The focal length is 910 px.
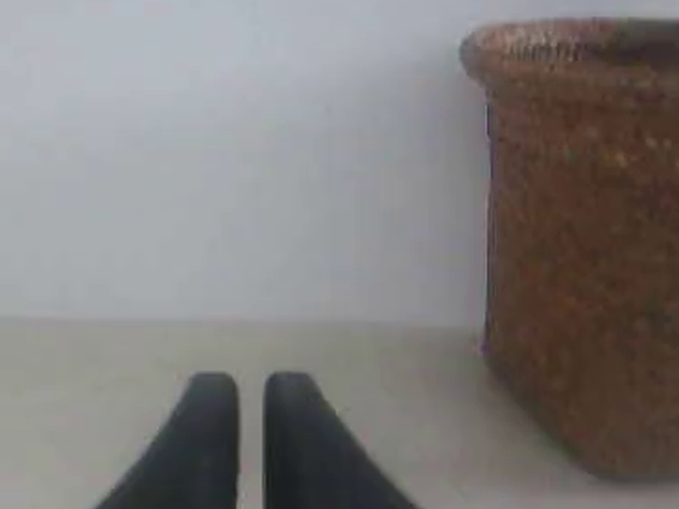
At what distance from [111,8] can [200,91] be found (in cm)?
8.4

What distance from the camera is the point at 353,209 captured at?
0.69 meters

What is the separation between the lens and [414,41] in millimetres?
649

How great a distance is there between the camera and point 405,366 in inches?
26.12

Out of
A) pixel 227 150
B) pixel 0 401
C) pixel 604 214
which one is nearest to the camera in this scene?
pixel 604 214

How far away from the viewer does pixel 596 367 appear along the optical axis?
542 millimetres

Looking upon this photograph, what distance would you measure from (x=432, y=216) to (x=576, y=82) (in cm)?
24.7

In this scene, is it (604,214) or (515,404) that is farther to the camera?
(515,404)

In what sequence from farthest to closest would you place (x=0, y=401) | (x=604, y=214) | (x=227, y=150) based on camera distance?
(x=227, y=150), (x=0, y=401), (x=604, y=214)

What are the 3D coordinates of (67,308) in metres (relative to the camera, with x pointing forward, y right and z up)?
(0.697, -0.213, -0.043)

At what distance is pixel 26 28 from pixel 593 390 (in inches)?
17.28

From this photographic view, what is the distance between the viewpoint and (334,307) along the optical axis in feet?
2.37

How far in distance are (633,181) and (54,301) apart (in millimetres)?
433

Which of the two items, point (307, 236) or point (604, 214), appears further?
point (307, 236)

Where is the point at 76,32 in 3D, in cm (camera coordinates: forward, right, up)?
(62.0, -18.4, 15.6)

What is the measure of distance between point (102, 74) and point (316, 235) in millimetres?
200

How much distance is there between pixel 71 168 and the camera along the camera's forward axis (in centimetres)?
65.5

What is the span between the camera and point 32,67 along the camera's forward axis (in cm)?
62.6

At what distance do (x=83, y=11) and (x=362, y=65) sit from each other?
200mm

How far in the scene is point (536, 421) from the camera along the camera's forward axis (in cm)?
60.5

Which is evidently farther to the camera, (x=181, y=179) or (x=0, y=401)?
(x=181, y=179)

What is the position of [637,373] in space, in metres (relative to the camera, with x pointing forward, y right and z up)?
(0.529, 0.165, -0.066)

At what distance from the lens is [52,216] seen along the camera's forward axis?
2.189 ft
